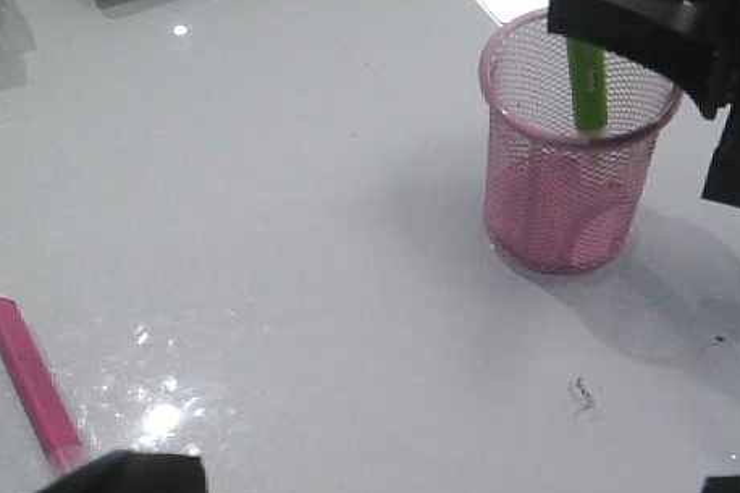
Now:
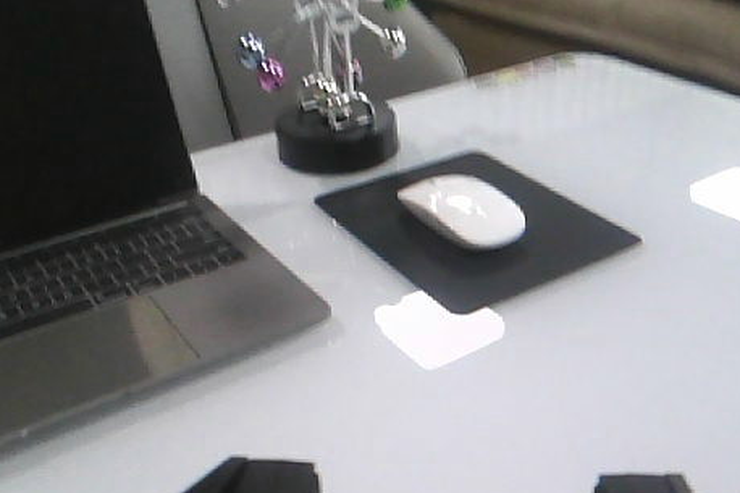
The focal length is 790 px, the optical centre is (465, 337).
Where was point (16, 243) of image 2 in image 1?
out of view
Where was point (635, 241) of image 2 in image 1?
out of view
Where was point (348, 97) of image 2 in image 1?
out of view
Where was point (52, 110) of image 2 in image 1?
out of view
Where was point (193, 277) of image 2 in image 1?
out of view
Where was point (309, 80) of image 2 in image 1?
out of view
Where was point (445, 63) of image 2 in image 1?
out of view
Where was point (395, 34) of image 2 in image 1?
out of view
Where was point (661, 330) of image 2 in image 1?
out of view
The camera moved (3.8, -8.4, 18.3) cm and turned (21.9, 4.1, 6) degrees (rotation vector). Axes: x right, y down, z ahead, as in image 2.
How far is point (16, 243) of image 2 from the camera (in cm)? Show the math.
Same point in image 1: out of view, so can't triangulate
Depth by eye ≈ 54.6 cm
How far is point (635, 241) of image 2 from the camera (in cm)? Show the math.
Same point in image 1: out of view, so can't triangulate
Depth by eye ≈ 56.2 cm
